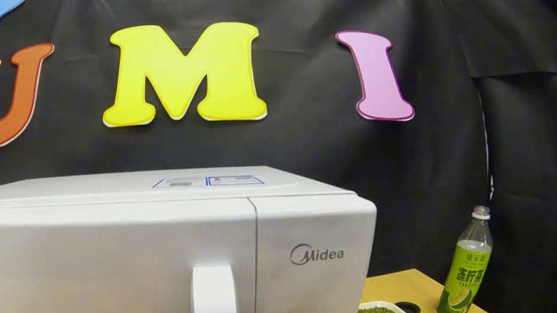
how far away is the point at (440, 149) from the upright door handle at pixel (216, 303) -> about 731 millimeters
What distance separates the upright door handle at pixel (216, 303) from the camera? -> about 101 millimeters
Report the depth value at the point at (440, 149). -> about 658 millimeters
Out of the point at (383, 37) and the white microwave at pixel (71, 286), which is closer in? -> the white microwave at pixel (71, 286)
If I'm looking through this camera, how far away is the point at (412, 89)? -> about 663 millimeters
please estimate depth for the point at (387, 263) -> about 612 millimeters
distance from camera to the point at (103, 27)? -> about 505 millimeters
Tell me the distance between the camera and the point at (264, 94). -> about 613 millimeters
